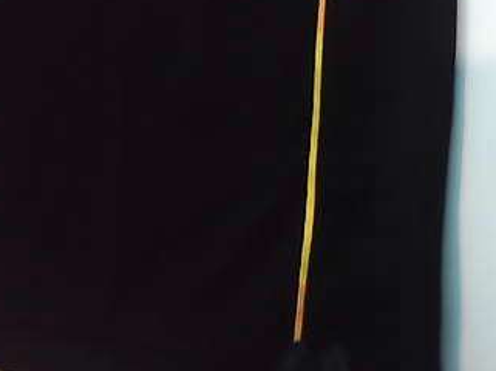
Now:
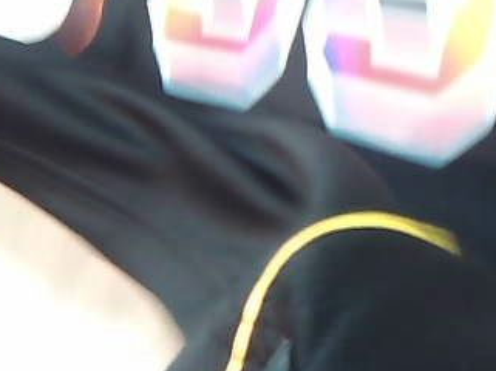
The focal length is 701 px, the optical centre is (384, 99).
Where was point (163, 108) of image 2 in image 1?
out of view
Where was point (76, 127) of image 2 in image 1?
out of view
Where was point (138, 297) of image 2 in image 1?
out of view
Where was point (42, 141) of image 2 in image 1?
out of view
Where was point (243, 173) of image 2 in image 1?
out of view
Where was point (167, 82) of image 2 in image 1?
out of view
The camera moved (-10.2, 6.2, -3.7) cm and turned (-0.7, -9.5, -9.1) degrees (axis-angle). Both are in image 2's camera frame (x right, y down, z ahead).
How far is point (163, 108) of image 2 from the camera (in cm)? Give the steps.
Match in image 1: out of view, so can't triangulate
Depth ≈ 36.7 cm
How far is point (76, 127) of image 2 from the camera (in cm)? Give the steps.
Match in image 1: out of view, so can't triangulate
Depth ≈ 37.3 cm
